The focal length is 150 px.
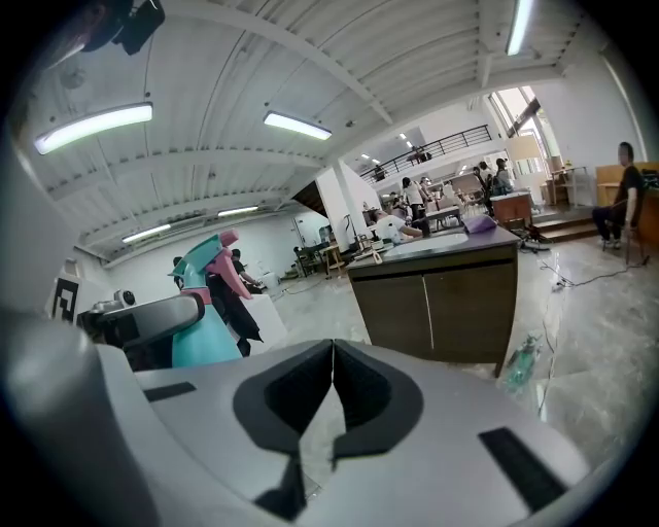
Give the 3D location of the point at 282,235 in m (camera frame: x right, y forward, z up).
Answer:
(-1.792, 5.425, 0.975)

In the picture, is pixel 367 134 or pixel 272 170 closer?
pixel 367 134

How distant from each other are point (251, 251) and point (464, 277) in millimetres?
5463

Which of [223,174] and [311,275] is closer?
[223,174]

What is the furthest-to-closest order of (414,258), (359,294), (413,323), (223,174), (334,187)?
(334,187) → (223,174) → (359,294) → (413,323) → (414,258)

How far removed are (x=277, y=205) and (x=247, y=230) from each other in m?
1.32

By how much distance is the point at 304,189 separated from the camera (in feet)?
15.34

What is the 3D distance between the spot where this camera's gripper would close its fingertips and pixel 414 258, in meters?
0.63

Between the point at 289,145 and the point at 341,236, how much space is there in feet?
8.75

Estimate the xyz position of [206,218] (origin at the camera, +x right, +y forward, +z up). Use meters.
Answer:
(-3.651, 3.701, 1.262)

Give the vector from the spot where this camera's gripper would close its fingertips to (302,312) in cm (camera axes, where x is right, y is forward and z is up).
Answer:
(-47.0, 227.7, -75.0)

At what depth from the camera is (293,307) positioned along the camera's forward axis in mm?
2728

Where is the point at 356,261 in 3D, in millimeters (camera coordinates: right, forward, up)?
(150, 937, 1)

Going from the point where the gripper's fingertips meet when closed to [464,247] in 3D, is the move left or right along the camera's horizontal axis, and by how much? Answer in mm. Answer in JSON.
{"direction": "right", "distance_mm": 512}

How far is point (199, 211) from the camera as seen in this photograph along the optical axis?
338.9cm

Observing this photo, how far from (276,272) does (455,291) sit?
210.87 inches

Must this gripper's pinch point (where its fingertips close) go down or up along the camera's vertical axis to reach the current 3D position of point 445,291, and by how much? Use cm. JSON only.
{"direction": "down", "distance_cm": 7.6}

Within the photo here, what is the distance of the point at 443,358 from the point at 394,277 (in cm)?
56.0

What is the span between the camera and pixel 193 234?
3.69 meters

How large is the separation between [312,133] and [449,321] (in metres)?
2.79

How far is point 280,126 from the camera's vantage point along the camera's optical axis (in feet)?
5.22

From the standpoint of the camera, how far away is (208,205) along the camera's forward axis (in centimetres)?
305.3

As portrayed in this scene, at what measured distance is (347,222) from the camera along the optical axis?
4.44m

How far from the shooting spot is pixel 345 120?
88.31 inches

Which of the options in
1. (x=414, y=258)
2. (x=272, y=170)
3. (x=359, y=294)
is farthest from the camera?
(x=272, y=170)

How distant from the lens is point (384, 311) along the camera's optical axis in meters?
0.81

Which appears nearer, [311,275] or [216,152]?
[216,152]
